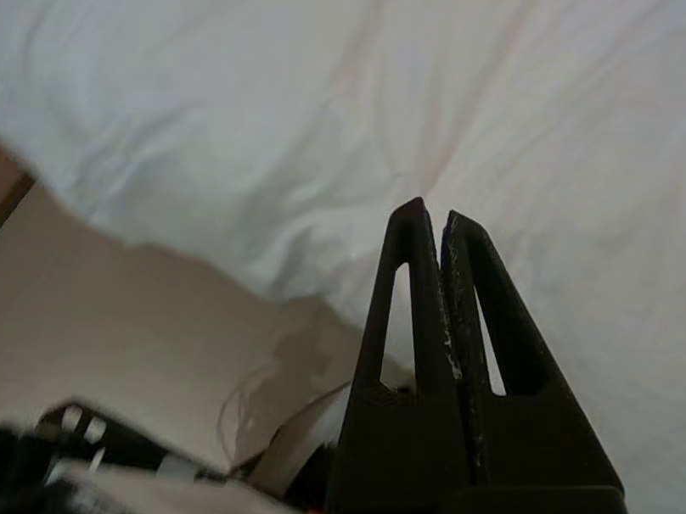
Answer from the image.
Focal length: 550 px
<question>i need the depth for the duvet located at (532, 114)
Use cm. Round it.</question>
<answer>approx. 39 centimetres</answer>
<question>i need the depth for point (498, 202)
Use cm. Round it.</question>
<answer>approx. 40 centimetres</answer>
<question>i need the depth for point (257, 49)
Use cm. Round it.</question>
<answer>approx. 59 centimetres</answer>
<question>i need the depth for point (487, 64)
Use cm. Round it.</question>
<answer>approx. 43 centimetres</answer>
